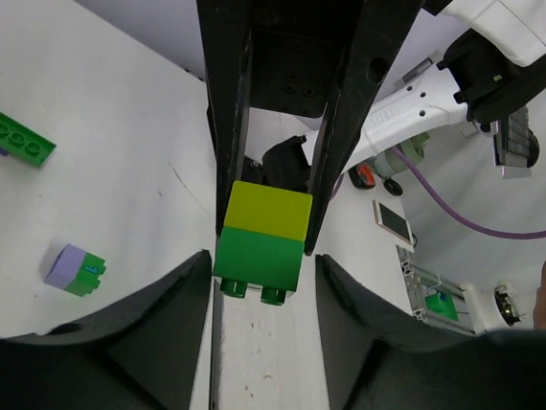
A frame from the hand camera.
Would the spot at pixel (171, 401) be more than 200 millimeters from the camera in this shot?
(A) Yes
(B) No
B
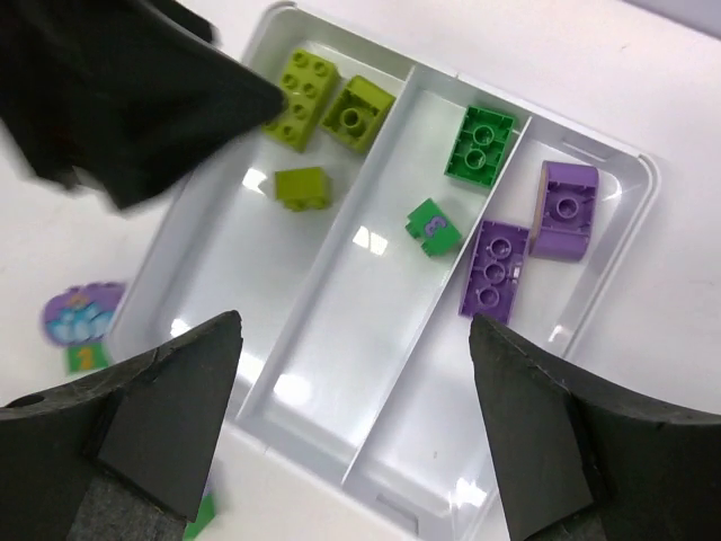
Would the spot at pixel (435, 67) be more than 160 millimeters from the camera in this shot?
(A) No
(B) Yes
B
